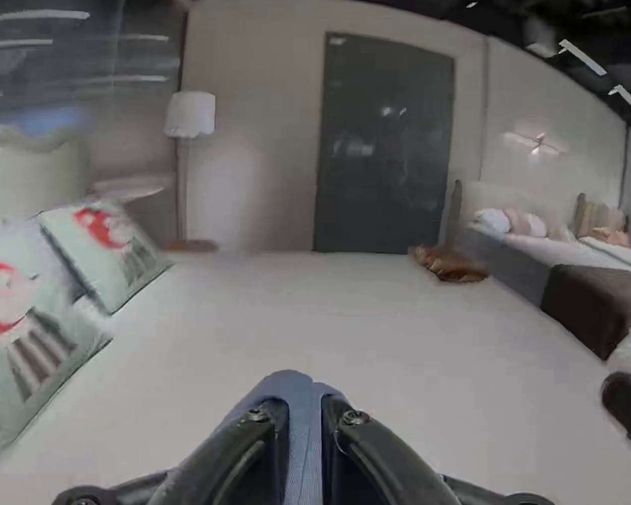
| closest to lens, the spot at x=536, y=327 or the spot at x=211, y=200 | the spot at x=536, y=327 |
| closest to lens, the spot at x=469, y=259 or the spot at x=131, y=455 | the spot at x=131, y=455 |
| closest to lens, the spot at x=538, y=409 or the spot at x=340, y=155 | the spot at x=538, y=409 |
